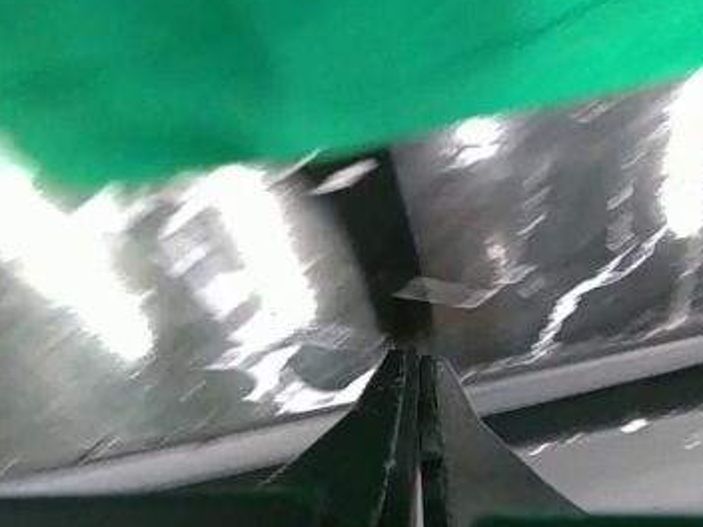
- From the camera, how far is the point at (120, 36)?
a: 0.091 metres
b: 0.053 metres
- a
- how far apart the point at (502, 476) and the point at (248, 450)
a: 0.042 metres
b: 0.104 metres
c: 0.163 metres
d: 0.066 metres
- b
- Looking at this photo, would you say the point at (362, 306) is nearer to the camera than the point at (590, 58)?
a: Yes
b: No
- b
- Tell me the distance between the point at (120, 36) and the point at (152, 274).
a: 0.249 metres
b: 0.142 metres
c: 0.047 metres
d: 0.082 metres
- c
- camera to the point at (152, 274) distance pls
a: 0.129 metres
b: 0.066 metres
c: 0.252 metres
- a
